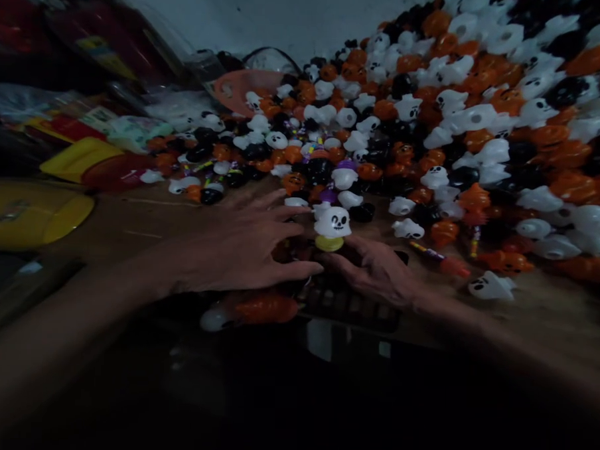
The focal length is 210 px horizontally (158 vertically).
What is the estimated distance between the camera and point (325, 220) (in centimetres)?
20.7

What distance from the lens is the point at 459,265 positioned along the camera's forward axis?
22.0cm

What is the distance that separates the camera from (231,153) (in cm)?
46.7

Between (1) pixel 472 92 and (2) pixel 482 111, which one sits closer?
(2) pixel 482 111

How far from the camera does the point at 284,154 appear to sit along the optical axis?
1.332 ft

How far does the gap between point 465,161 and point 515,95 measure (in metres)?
0.11

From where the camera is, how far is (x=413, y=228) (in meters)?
0.26

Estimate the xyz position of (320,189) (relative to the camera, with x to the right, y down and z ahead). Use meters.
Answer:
(0.035, -0.081, 0.351)

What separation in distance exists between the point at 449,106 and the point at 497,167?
13.9 cm

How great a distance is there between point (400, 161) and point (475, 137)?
0.11 metres

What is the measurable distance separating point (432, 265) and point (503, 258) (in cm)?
8.0

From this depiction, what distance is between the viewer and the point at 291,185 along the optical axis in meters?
0.35

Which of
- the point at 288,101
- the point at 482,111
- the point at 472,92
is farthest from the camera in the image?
the point at 288,101

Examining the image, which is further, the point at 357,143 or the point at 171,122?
the point at 171,122

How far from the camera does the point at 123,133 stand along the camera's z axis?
2.173 ft

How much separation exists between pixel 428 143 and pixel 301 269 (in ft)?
1.02

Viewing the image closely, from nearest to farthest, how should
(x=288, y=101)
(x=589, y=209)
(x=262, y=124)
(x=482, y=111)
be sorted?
(x=589, y=209) → (x=482, y=111) → (x=262, y=124) → (x=288, y=101)

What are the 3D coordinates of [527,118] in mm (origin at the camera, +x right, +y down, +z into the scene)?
(289, -182, 207)

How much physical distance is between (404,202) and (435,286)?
0.16 m

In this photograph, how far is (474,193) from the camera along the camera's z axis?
228mm

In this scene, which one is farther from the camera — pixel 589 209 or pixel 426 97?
pixel 426 97

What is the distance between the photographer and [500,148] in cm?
21.7

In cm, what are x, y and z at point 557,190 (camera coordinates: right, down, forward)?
(29.9, -5.4, 18.6)
